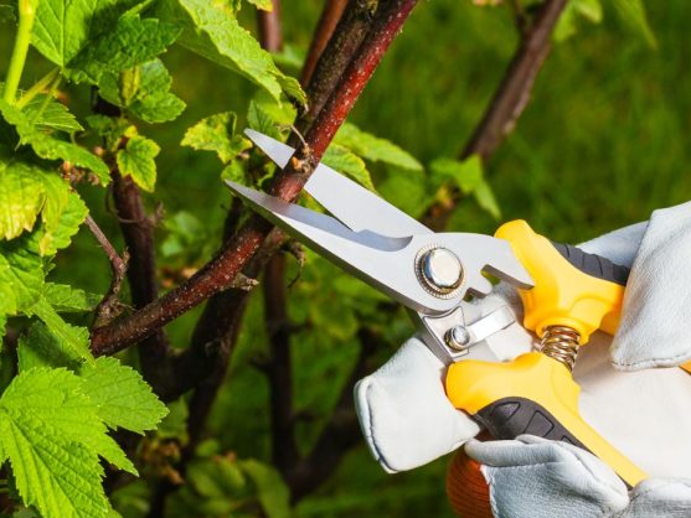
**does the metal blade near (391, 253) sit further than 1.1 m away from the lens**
No

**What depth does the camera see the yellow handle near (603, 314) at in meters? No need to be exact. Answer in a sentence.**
Seen from the camera, the yellow handle near (603, 314) lies at a depth of 0.63 m.

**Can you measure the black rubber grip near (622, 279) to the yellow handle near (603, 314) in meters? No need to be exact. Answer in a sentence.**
The distance of the black rubber grip near (622, 279) from the yellow handle near (603, 314) is about 0.02 m.

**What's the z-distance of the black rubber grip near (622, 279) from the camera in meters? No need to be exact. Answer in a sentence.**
The range from the camera to the black rubber grip near (622, 279) is 0.65 m.

